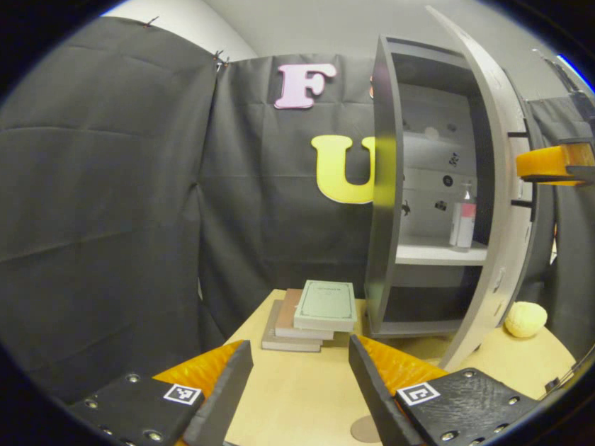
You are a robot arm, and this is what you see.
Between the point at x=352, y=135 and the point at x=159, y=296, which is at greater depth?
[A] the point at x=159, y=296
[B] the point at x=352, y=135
B
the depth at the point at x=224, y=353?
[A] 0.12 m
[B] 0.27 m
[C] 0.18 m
A
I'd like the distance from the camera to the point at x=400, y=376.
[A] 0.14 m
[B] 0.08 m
B
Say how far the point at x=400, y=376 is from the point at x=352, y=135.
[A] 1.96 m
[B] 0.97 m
B
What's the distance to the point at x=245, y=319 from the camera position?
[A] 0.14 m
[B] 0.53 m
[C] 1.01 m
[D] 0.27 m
C
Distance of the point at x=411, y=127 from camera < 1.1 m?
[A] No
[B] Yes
B
